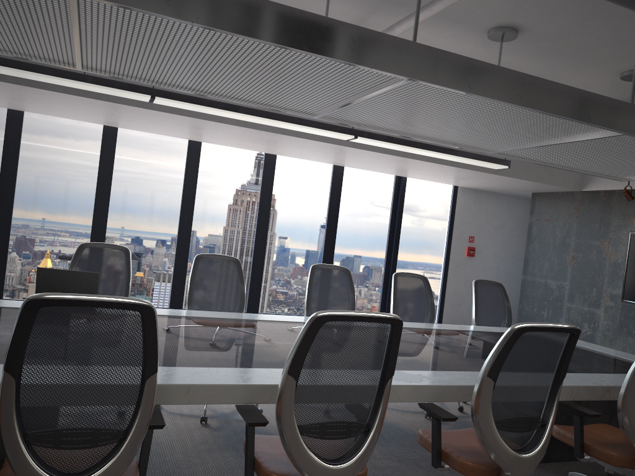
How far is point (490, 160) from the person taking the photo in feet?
20.5

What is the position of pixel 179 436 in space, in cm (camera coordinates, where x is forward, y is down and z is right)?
(363, 131, -91)

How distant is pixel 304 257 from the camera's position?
8687mm

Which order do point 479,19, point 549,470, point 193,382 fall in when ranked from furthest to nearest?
1. point 479,19
2. point 549,470
3. point 193,382

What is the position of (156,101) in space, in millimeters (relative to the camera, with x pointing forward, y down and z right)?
(4937, -1228, -1445)

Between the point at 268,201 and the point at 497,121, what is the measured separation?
5.14 m

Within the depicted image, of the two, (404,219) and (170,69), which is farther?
(404,219)

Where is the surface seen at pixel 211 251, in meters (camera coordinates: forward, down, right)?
(8.13, 0.20, -1.56)

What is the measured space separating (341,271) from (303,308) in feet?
12.2

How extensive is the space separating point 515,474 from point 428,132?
2580 millimetres

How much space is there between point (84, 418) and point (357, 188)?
291 inches

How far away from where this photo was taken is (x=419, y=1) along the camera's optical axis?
2872 millimetres

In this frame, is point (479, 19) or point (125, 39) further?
point (479, 19)

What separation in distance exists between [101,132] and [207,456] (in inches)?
214

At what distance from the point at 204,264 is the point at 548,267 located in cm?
614

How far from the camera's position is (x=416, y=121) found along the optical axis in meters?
3.91

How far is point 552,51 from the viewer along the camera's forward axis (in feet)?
16.6

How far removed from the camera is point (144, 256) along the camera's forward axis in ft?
25.5

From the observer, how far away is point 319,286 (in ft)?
16.4

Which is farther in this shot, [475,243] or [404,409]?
[475,243]

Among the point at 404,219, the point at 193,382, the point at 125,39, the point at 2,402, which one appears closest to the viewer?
the point at 2,402

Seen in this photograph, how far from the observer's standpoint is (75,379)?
185 cm

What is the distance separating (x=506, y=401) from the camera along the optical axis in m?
2.58
